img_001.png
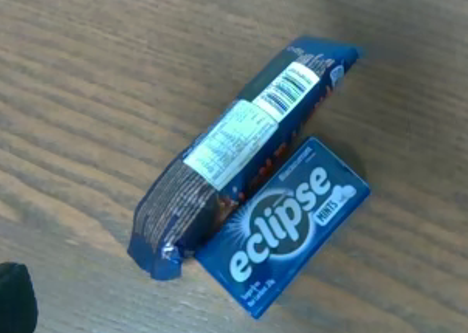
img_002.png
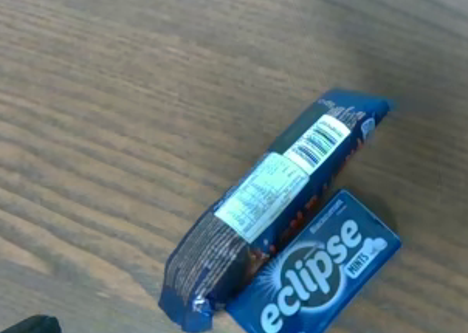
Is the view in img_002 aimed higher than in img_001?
yes
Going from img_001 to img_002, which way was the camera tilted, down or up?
up
